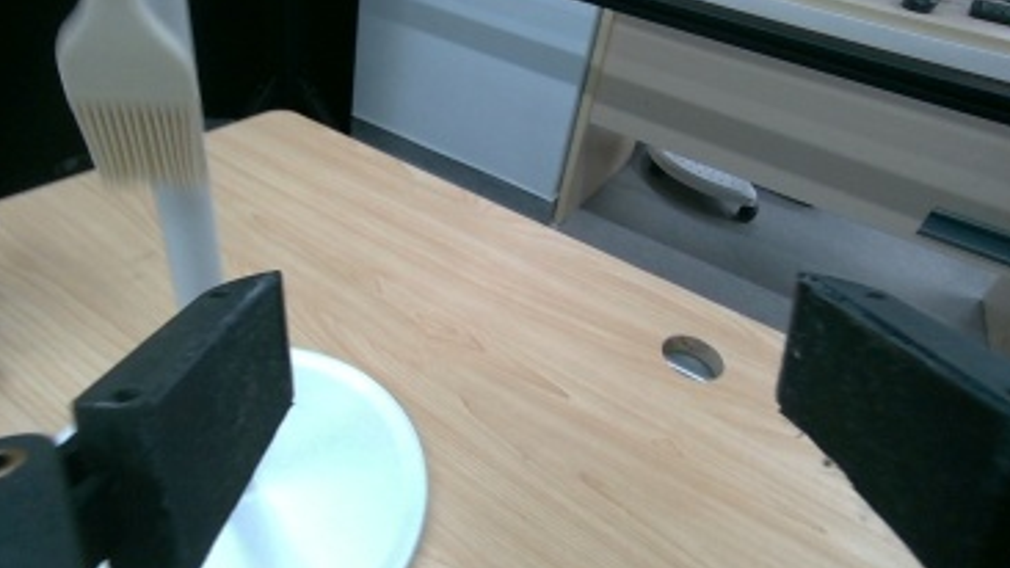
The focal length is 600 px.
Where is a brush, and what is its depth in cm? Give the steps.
Position in the image: (125, 37)
Opposite edges: (82, 125), (200, 109)
Size in the image = √((200 − 82)² + (125 − 109)²) = 119 px
Physical size ≈ 2.5 cm
Distance from the camera = focal length × physical size / size in the image = 600 × 2.5 / 119 = 12.6 cm
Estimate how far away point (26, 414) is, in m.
0.353
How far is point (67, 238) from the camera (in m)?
0.485
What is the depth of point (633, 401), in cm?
42.9
